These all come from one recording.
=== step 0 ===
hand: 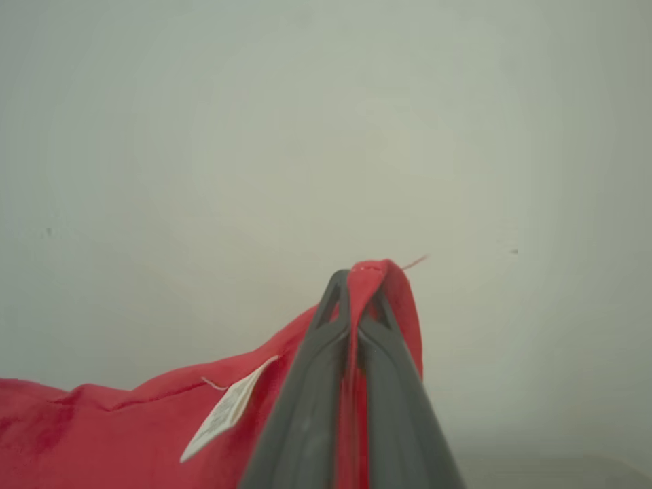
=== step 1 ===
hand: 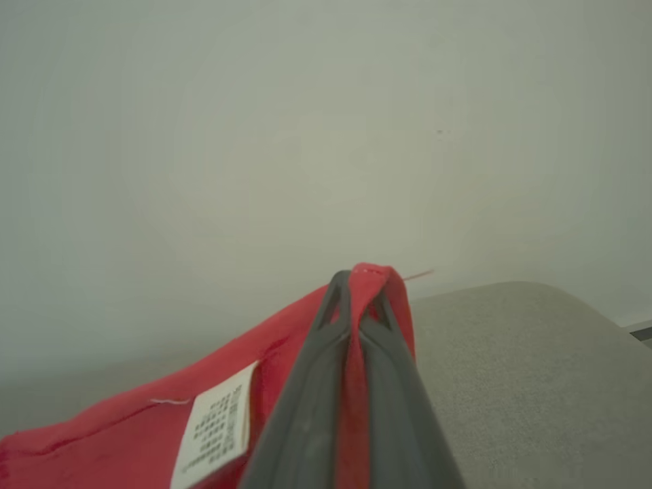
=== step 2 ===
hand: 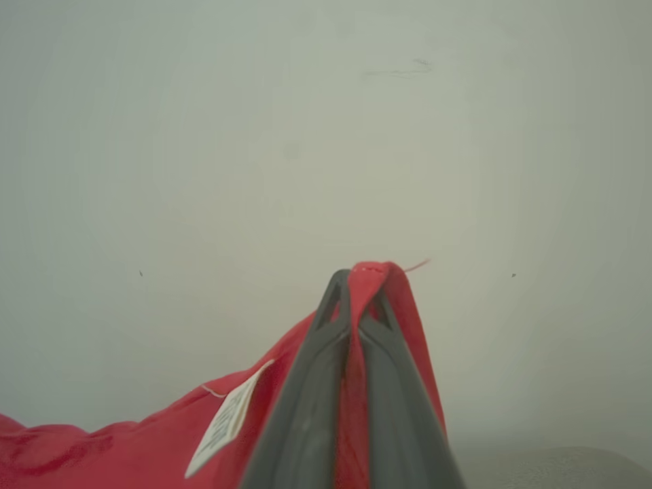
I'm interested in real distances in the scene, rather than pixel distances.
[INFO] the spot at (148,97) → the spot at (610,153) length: 0.607 m
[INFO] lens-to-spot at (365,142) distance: 0.451 m
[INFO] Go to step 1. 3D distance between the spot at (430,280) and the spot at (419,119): 0.265 m
